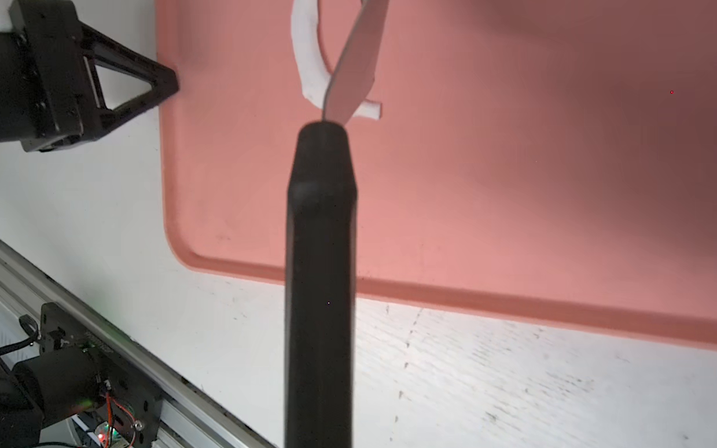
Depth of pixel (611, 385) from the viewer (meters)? 0.197
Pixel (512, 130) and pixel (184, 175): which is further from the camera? pixel (184, 175)
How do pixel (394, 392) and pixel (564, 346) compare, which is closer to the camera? pixel (564, 346)
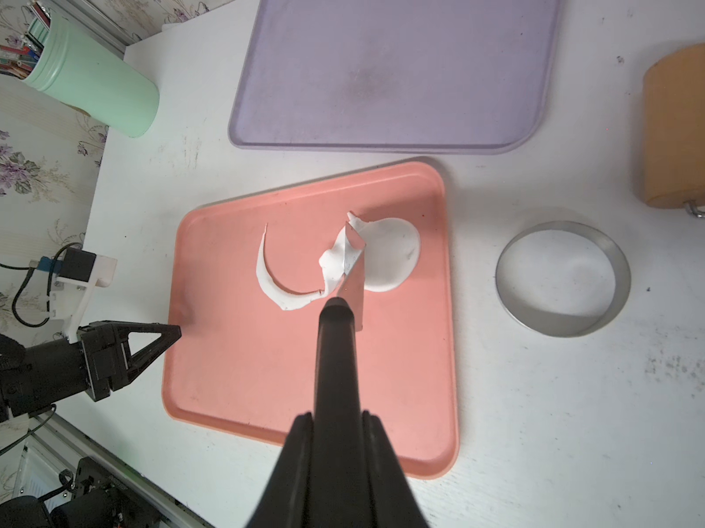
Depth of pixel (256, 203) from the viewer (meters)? 0.385
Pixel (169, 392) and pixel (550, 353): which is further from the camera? pixel (169, 392)
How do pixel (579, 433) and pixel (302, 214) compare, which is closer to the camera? pixel (579, 433)
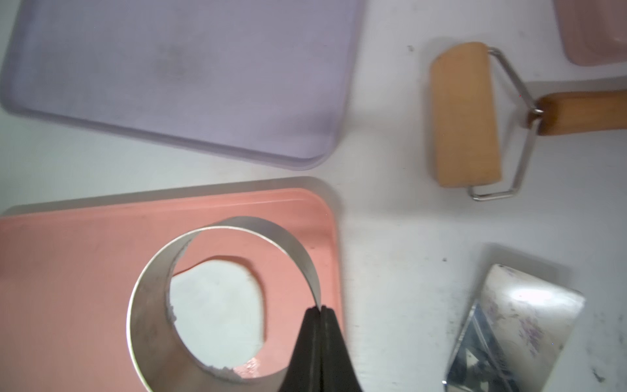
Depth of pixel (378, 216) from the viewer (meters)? 0.190
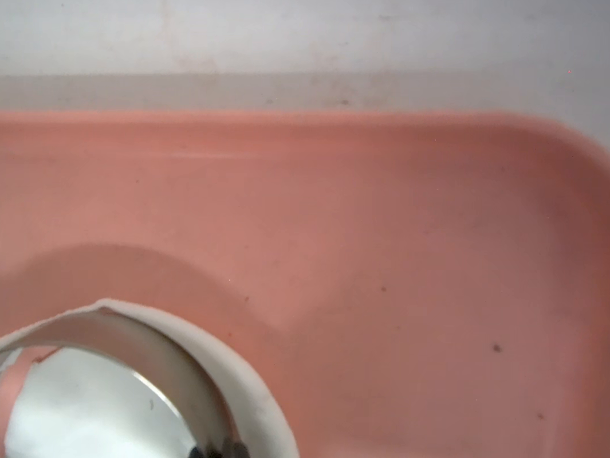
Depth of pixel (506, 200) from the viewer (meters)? 0.106
